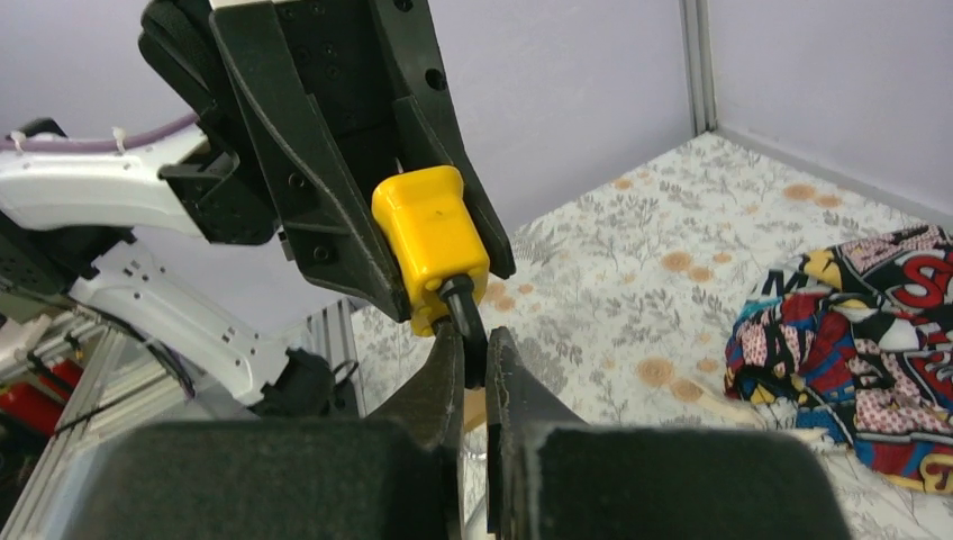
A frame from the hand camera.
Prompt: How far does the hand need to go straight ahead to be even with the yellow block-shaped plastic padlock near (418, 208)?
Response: 1.8 cm

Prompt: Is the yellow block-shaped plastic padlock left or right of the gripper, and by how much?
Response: left 1.6 cm

